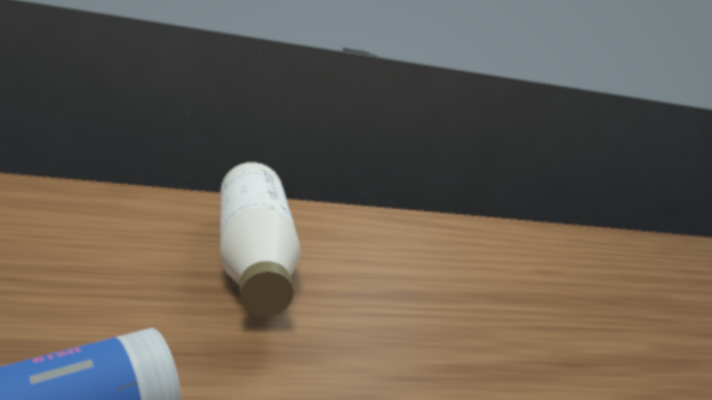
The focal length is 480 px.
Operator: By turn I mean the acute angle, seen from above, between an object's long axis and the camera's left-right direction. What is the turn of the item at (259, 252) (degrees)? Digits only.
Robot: 76
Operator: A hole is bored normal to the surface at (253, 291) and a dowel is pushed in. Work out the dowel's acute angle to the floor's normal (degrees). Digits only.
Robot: 90
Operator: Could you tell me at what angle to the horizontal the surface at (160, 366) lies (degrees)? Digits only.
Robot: 37
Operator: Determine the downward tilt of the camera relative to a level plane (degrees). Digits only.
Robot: 19
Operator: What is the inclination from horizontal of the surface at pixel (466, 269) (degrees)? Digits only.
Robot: 0
